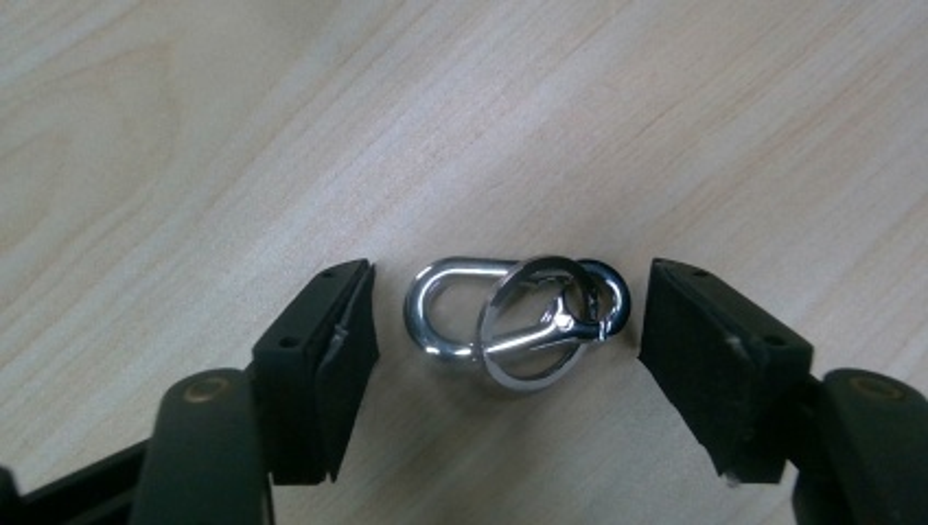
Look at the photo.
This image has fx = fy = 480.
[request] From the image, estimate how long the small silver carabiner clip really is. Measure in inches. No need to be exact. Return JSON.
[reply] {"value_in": 2}
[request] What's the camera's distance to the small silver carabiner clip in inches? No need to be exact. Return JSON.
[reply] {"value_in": 4}
